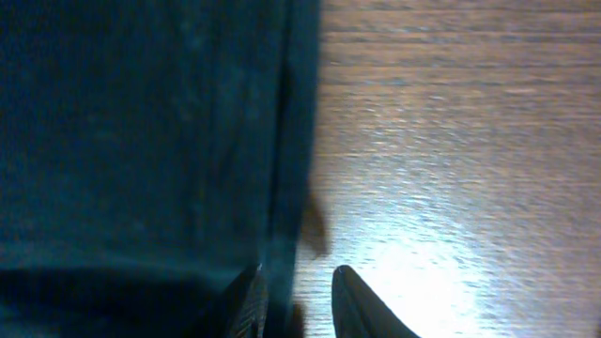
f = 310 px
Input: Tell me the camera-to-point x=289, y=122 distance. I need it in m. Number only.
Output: 0.10
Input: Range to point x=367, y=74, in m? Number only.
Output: 0.09
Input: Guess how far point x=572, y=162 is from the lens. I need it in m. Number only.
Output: 0.10
